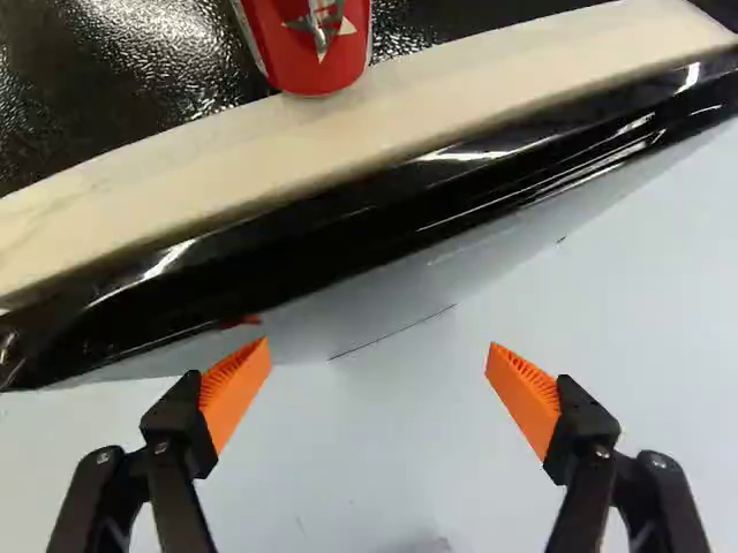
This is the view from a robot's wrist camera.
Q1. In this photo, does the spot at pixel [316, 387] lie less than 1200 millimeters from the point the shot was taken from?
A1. yep

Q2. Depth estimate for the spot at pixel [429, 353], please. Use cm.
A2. I'd estimate 91.8 centimeters.

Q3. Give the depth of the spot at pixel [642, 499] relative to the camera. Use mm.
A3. Estimated at 95 millimeters.

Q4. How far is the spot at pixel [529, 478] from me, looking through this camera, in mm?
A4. Somewhere near 831 millimeters.

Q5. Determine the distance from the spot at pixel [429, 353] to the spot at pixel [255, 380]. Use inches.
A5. I get 31.9 inches.

